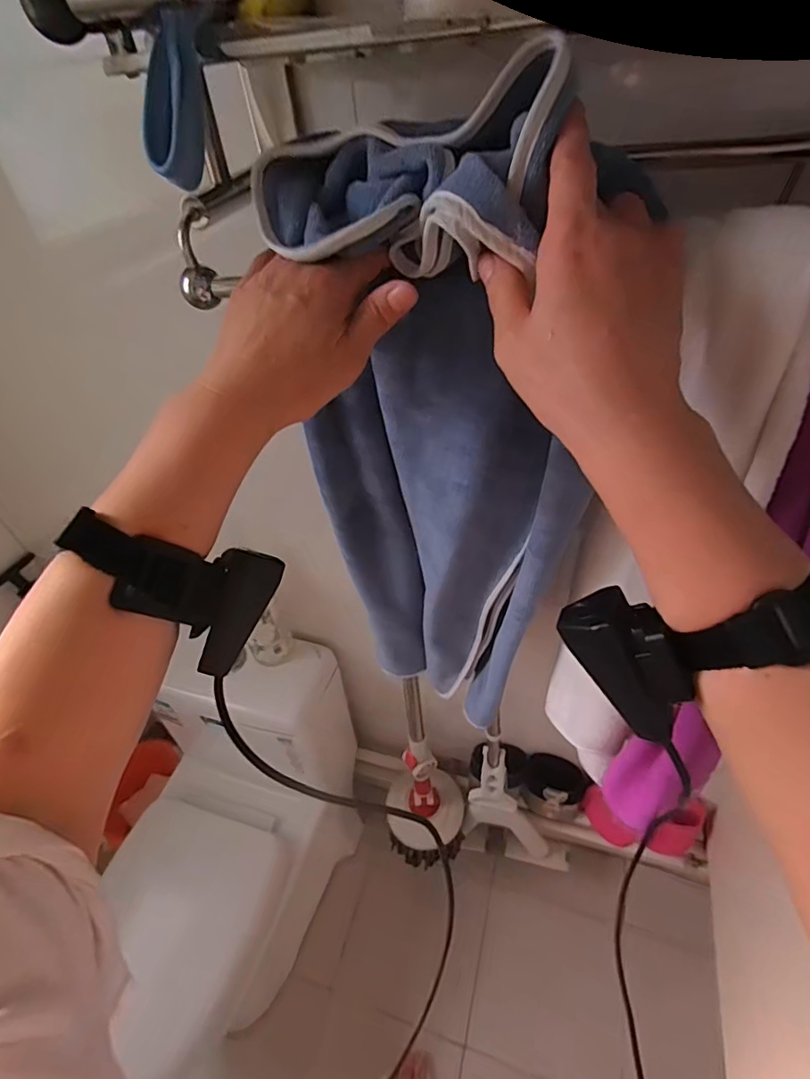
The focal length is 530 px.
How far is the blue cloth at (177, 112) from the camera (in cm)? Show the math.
Edges: (174, 10), (174, 187)
Physical size ~ 9.4 cm
Size in the image = 187 - 10 = 177 px
Depth = focal length * physical size / size in the image = 530 * 9.4 / 177 = 28.1 cm
